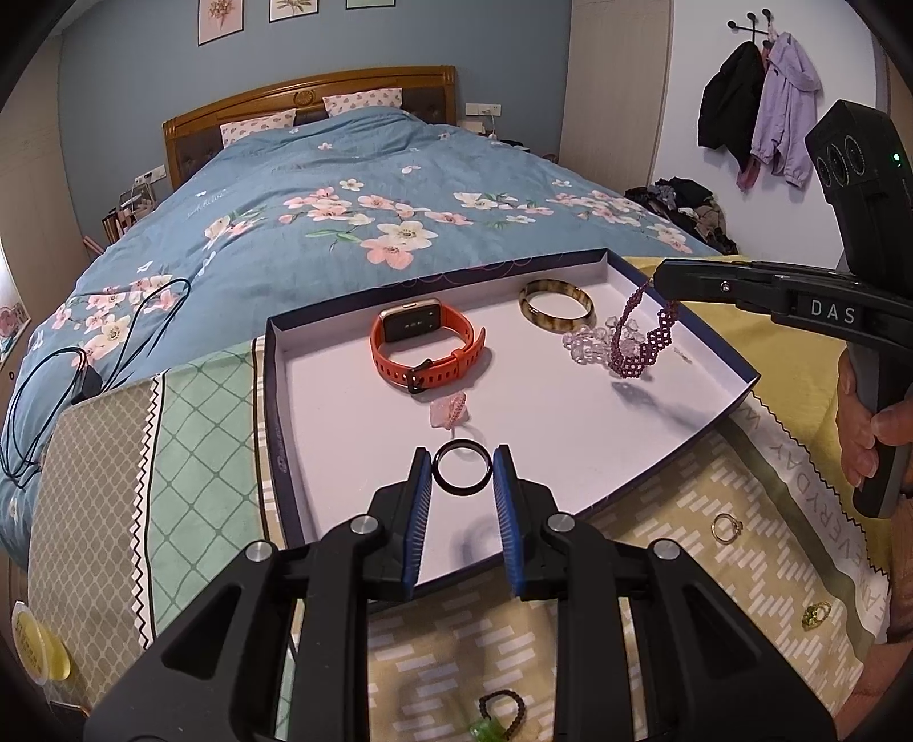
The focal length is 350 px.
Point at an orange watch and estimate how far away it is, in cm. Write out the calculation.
Position in the image: (420, 318)
Opposite edges: (373, 361), (473, 328)
Size in pixels = √((473 − 373)² + (361 − 328)²) = 105 px
Real size ≈ 6.8 cm
Distance from the camera = focal length × real size ÷ size in pixels = 350 × 6.8 ÷ 105 = 22.7 cm
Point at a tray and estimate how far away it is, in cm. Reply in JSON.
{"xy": [581, 431], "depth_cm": 19.2}
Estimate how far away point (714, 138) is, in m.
1.025
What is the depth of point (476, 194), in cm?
79.2
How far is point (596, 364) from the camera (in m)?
0.231
